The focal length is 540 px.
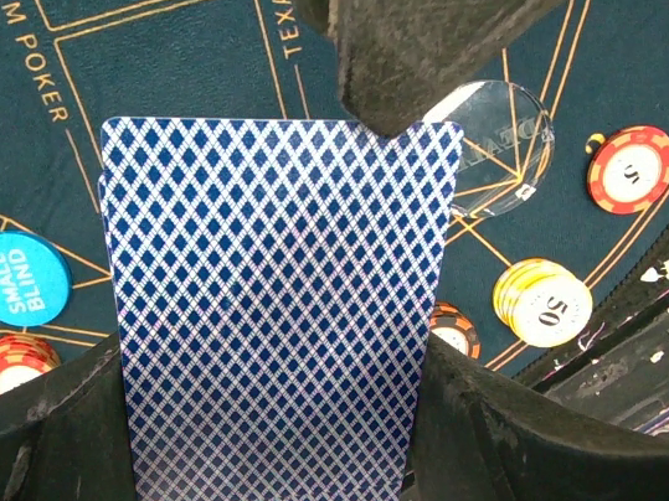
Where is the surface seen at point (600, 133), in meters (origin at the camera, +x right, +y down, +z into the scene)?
(0.125, -0.055, 0.265)

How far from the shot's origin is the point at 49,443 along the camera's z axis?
0.073 metres

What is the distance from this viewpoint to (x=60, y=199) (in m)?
0.245

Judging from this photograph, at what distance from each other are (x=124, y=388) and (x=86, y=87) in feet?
0.562

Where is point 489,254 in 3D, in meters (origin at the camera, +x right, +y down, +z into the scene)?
(0.078, 0.002, 0.281)

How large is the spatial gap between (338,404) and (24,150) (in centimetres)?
20.2

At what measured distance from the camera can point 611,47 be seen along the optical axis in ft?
0.823

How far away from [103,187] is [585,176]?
0.245m

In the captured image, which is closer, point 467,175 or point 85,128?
point 85,128

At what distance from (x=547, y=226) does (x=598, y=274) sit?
0.138 feet

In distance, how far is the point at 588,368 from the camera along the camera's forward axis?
322 millimetres

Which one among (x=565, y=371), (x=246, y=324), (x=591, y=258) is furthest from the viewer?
(x=565, y=371)

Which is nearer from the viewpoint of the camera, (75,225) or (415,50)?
(415,50)

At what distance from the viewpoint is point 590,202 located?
27.7 centimetres

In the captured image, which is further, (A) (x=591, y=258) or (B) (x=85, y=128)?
(A) (x=591, y=258)

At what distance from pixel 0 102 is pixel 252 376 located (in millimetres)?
198

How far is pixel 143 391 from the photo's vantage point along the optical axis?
10.4cm

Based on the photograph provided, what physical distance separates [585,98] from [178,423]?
0.773 feet

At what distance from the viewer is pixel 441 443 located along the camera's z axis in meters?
0.103

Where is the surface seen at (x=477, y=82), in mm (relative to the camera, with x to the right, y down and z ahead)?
(63, -75, 246)

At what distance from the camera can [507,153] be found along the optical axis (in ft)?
0.846

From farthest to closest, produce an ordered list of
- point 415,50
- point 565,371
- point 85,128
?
point 565,371, point 85,128, point 415,50

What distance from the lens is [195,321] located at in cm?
10.0
